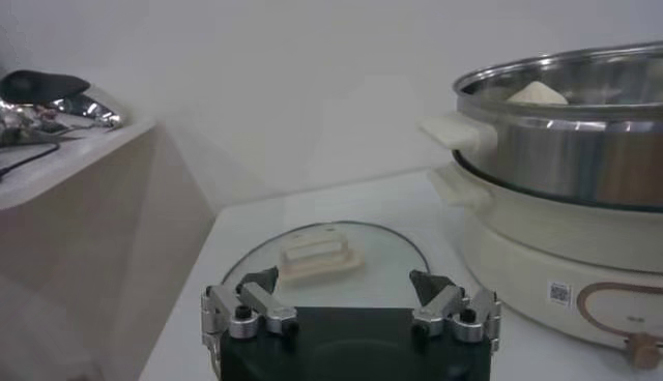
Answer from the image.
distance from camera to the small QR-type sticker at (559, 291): 11.7 in
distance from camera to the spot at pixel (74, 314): 32.6 in
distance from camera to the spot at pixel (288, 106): 25.1 in
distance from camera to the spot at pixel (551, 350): 12.2 in
